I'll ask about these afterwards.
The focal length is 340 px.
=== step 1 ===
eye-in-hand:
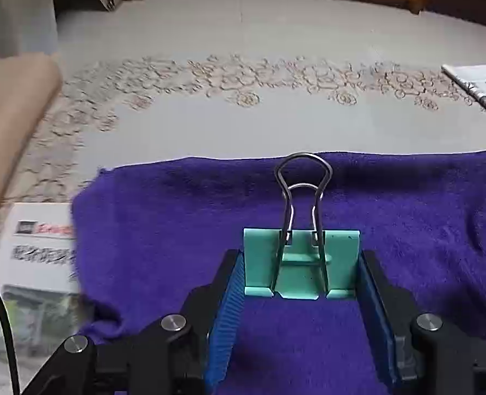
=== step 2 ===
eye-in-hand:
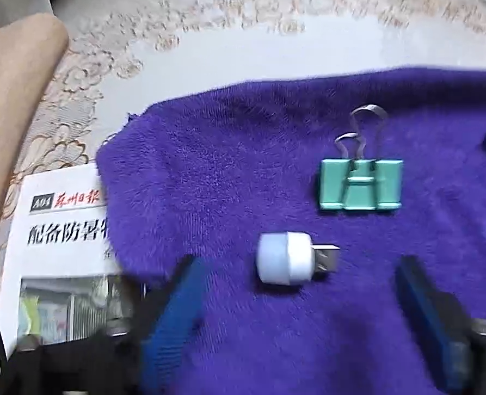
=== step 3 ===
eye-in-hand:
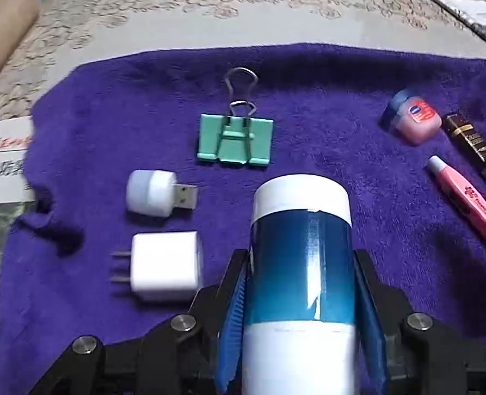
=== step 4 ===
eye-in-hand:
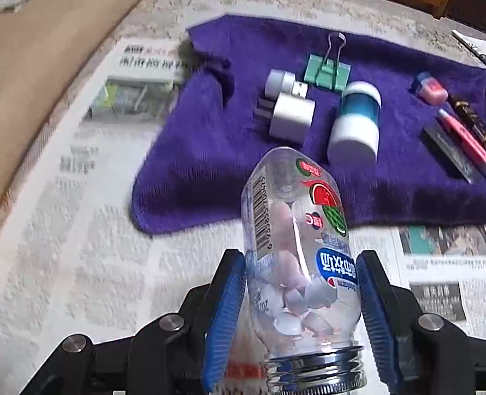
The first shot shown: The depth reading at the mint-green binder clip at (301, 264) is eleven centimetres.
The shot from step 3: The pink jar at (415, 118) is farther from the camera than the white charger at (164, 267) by six centimetres.
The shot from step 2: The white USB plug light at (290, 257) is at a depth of fourteen centimetres.
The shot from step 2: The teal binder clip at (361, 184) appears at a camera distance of sixteen centimetres.
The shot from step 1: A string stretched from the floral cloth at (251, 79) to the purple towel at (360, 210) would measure twenty centimetres.
